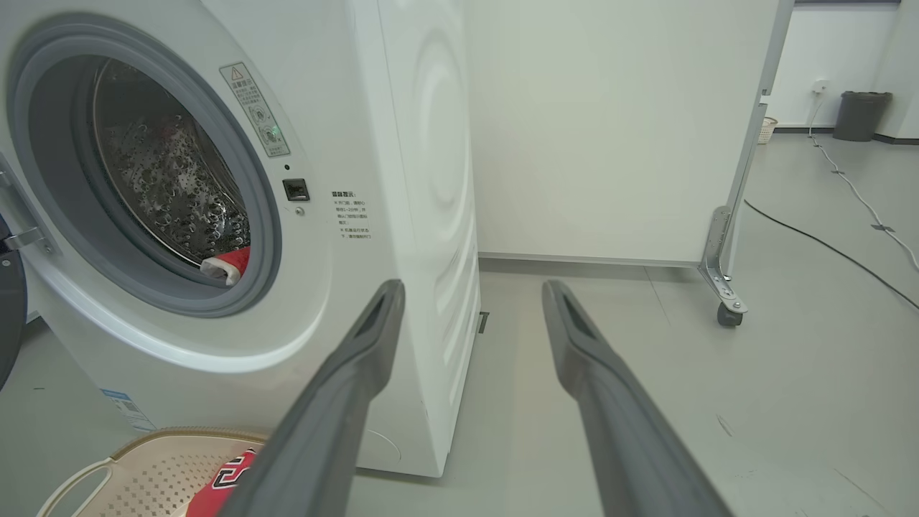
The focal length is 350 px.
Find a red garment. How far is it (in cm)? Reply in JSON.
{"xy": [221, 482], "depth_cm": 41.4}
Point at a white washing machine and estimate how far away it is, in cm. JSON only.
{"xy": [225, 124], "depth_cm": 31.1}
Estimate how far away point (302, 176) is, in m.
0.324
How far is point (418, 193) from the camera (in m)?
0.382
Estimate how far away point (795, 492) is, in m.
0.477
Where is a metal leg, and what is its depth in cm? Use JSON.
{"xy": [732, 309], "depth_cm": 75.5}
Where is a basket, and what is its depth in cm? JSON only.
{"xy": [164, 465], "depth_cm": 50.0}
